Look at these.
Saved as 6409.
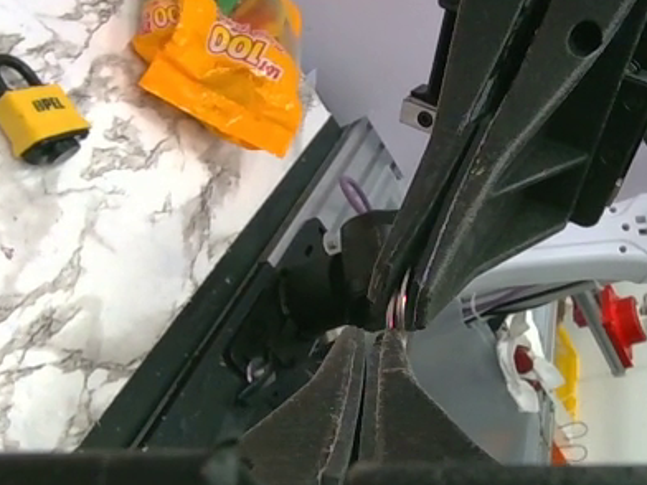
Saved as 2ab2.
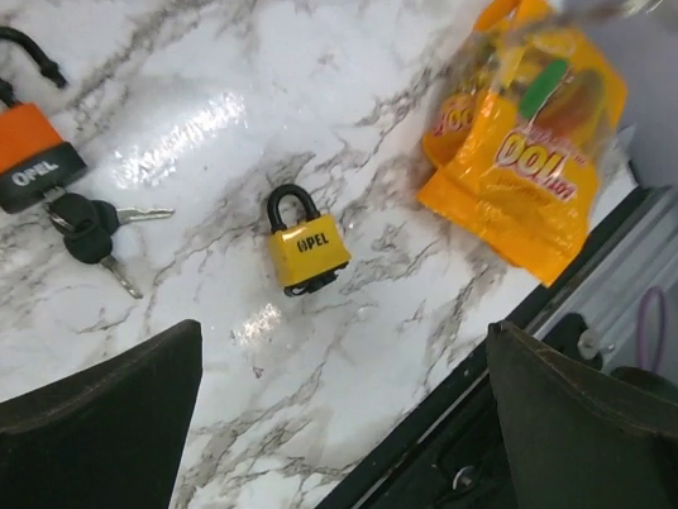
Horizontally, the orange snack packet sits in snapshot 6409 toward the left.
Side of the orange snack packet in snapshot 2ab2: right.
